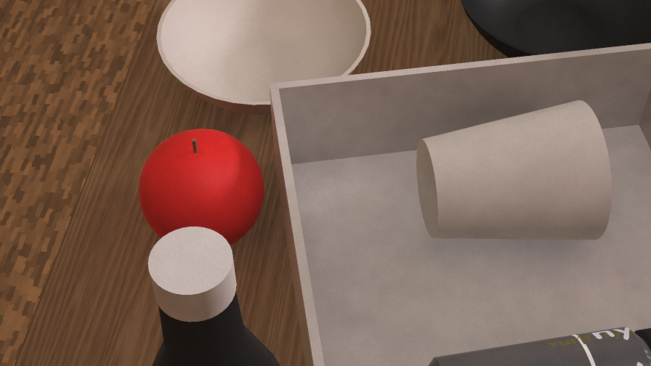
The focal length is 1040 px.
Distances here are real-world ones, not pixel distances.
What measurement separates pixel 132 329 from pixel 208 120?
0.176 metres

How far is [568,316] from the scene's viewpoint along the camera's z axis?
2.036ft

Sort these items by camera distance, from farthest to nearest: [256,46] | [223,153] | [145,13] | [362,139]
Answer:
1. [145,13]
2. [256,46]
3. [362,139]
4. [223,153]

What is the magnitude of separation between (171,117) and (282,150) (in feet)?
0.498

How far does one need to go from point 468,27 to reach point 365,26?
0.334ft

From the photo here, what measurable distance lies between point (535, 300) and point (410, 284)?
0.249 ft

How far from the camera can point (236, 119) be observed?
73.4 centimetres

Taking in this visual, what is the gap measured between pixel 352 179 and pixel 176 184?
0.135 metres

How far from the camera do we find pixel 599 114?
0.709 metres

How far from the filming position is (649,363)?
48.0 cm

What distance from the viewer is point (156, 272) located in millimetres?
364

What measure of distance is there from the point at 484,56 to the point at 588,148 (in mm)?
194

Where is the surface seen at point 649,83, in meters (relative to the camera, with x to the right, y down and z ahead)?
(0.216, -0.066, 0.693)

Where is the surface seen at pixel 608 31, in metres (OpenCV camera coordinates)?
(0.214, -0.114, 0.785)

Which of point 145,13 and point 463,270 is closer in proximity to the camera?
point 463,270

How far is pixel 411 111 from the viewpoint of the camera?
0.680 m

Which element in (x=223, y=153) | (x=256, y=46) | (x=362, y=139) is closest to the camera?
(x=223, y=153)

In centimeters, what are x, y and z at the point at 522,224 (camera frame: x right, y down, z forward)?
(11.6, 2.5, 61.0)

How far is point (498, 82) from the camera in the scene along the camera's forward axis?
0.671 m

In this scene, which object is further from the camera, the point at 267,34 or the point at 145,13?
the point at 145,13

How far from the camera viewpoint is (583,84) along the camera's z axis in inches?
26.93

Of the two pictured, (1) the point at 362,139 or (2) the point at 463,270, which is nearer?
(2) the point at 463,270

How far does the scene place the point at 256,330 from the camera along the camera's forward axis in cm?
62.0
